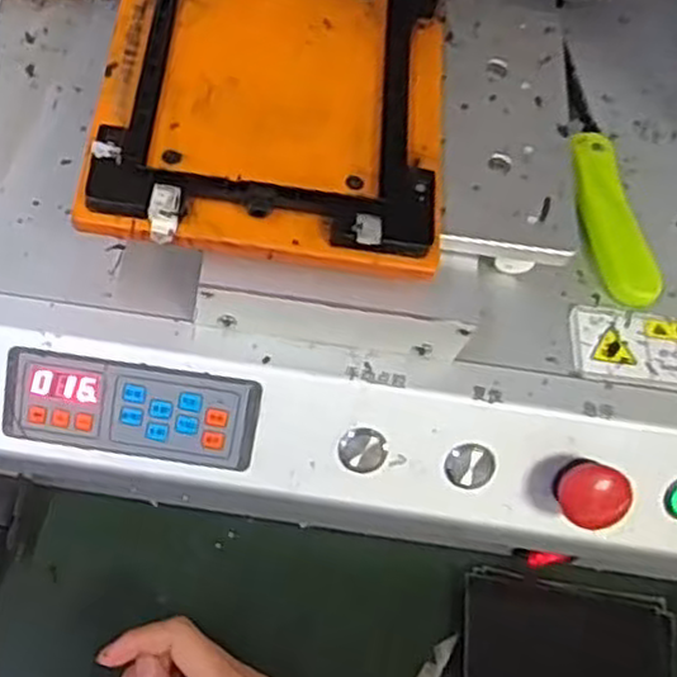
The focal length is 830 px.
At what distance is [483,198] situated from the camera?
1.302 feet

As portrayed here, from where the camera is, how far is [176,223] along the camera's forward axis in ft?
1.121

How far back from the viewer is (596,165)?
0.464 meters

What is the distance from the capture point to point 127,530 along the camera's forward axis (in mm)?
429

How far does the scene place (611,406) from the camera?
403mm

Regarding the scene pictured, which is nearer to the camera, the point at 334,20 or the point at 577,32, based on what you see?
the point at 334,20

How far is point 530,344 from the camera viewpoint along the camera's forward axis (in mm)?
412

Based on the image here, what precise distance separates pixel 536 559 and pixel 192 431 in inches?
8.05

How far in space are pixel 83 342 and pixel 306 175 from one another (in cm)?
12.2

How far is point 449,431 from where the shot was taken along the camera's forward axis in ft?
1.285

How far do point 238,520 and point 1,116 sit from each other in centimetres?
25.0

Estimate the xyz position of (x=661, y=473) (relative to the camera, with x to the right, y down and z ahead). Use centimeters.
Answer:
(13.8, 6.3, 40.7)

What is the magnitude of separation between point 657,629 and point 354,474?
0.647ft

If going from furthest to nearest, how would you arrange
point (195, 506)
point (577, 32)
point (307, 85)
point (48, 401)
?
point (577, 32) > point (195, 506) > point (307, 85) > point (48, 401)

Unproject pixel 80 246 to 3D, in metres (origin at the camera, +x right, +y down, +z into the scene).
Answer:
(-0.125, -0.044, 0.389)

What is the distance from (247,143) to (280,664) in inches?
10.44

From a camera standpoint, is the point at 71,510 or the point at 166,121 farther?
the point at 71,510

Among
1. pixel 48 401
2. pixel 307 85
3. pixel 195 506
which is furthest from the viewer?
pixel 195 506

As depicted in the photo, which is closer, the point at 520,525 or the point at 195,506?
the point at 520,525

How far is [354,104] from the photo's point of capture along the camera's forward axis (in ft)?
1.296

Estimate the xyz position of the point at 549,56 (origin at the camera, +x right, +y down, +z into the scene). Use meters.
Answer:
(0.095, -0.133, 0.451)

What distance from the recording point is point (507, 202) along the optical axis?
0.398 m

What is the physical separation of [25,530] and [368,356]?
0.208m
